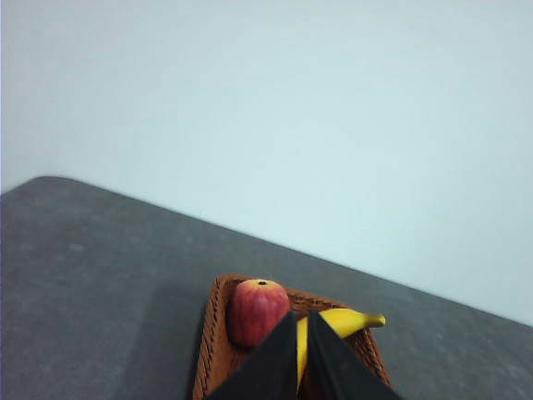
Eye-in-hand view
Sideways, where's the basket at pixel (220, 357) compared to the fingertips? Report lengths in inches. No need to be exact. I'd say 3 in to the left.
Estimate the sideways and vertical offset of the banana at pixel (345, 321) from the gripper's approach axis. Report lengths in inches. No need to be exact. It's 2 in to the right and 8 in down in the gripper's frame.
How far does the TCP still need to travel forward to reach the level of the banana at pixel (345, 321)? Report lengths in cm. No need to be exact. The banana at pixel (345, 321) is 31 cm ahead.
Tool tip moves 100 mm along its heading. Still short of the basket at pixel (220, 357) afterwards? yes
